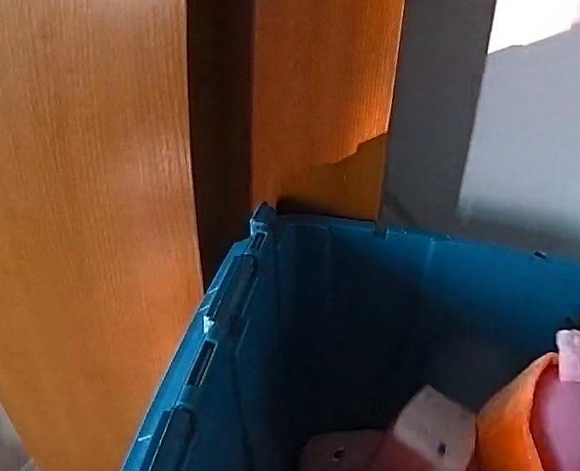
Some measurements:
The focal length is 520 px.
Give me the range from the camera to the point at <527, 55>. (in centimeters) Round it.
Roughly 39 centimeters.
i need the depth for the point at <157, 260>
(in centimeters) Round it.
Roughly 38 centimeters from the viewpoint.
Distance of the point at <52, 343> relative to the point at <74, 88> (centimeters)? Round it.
roughly 25 centimeters
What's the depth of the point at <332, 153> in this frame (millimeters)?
It's 358 millimeters away.
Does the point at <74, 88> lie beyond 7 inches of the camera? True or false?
True
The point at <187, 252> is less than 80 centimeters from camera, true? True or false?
True
